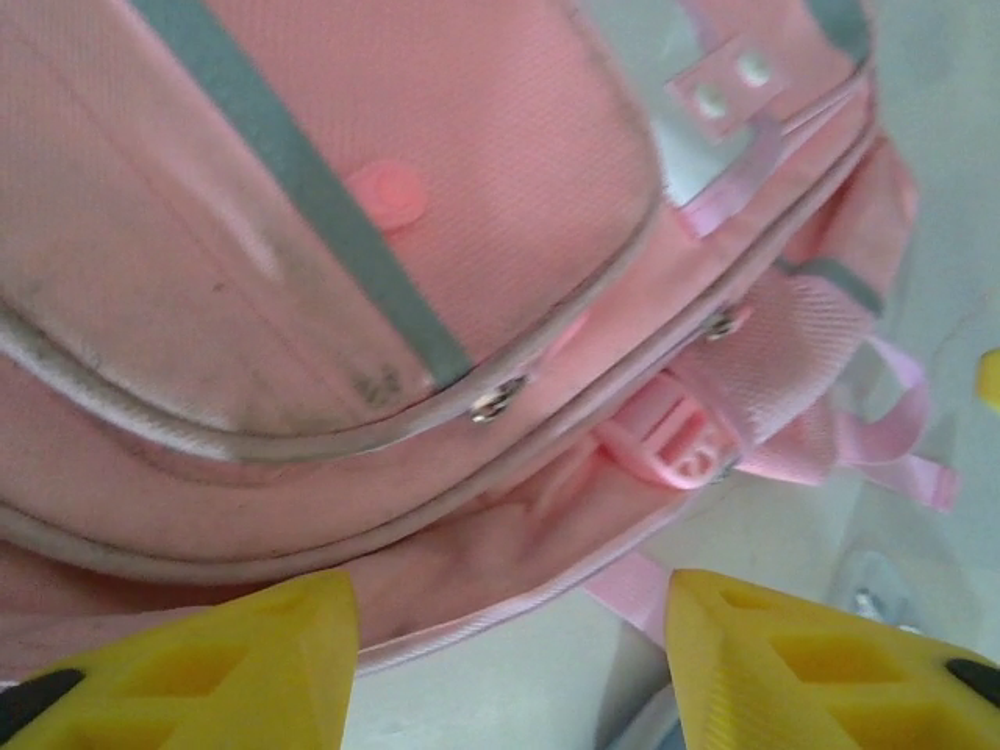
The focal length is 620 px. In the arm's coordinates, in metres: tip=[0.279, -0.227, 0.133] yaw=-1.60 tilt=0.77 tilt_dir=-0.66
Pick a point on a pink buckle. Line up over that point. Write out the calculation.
Pink buckle: pixel (661, 436)
Going straight down, the gripper lands at: (395, 559)
Offset right in the picture ≈ 0.084 m
Offset up in the picture ≈ 0.029 m
Picture right, in the arm's axes = (cos(yaw), sin(yaw)) = (cos(-1.60), sin(-1.60)) = (-0.029, -1.000)
Picture up, in the arm's axes = (-sin(yaw), cos(yaw)) = (1.000, -0.029)
Move = offset right * picture right + offset up * picture up = 0.084 * (-0.029, -1.000) + 0.029 * (1.000, -0.029) = (0.027, -0.085) m
Goal = tip + move = (0.279, -0.227) + (0.027, -0.085) = (0.306, -0.312) m
Length of the move = sqrt(0.027^2 + (-0.085)^2) = 0.089 m
Lined up before moving (within 0.02 m)? 0.089 >= 0.02, so no
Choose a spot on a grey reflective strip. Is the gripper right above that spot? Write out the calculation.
Grey reflective strip: pixel (310, 186)
Going straight down, the gripper lands at: (395, 559)
Offset right in the picture ≈ -0.028 m
Offset up in the picture ≈ 0.071 m
Picture right, in the arm's axes = (cos(yaw), sin(yaw)) = (cos(-1.60), sin(-1.60)) = (-0.029, -1.000)
Picture up, in the arm's axes = (-sin(yaw), cos(yaw)) = (1.000, -0.029)
Move = offset right * picture right + offset up * picture up = -0.028 * (-0.029, -1.000) + 0.071 * (1.000, -0.029) = (0.072, 0.026) m
Goal = tip + move = (0.279, -0.227) + (0.072, 0.026) = (0.351, -0.201) m
Length of the move = sqrt(0.072^2 + 0.026^2) = 0.077 m
Lined up (within 0.02 m)? 0.077 >= 0.02, so no
